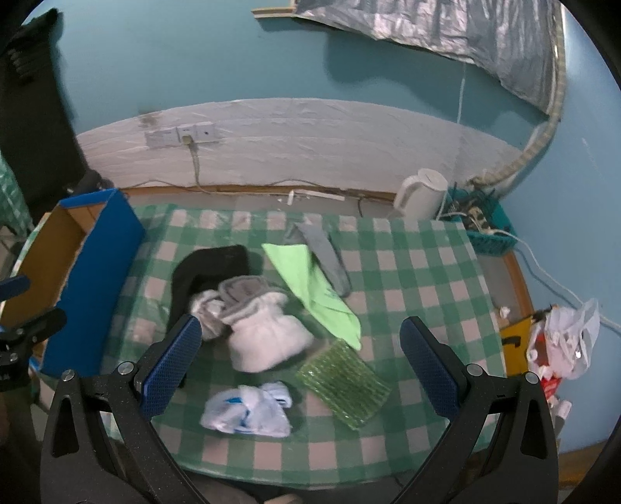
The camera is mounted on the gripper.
Operator: To grasp the light green cloth at (292, 261), what opening width is needed?
Robot: 1.9 inches
Operator: Tell me the distance from the camera to the grey cloth at (311, 235).
Robot: 13.7 inches
Operator: Roughly how far is the plastic bag at (244, 410) from the grey cloth at (311, 235) in the actual scene?
Robot: 9.7 inches
